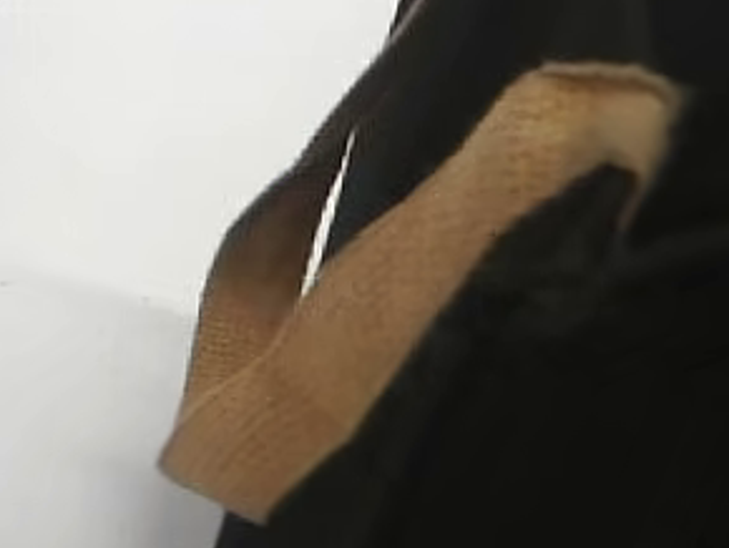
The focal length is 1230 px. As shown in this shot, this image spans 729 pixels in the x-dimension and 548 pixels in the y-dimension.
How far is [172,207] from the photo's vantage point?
0.422 metres

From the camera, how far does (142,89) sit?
492 mm

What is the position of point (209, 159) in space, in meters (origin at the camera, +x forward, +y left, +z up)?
(0.453, 0.057, 0.042)

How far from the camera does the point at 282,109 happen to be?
499mm

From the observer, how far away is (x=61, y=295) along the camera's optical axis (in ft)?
1.204

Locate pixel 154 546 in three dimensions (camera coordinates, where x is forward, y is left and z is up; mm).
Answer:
(290, 50, -65)

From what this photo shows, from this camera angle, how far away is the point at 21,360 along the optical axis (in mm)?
338

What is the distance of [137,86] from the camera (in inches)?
19.43

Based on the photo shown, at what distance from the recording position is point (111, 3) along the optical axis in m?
0.553

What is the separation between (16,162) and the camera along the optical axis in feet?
1.400

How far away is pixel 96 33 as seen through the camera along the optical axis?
526 mm
